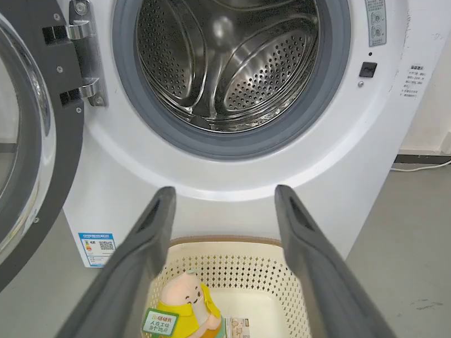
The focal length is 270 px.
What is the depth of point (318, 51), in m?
0.40
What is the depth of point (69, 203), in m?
0.50
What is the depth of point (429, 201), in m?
0.94
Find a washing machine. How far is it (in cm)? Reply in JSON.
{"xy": [114, 91], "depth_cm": 40.8}
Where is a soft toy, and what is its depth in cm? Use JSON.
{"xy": [186, 300], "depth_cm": 44.2}
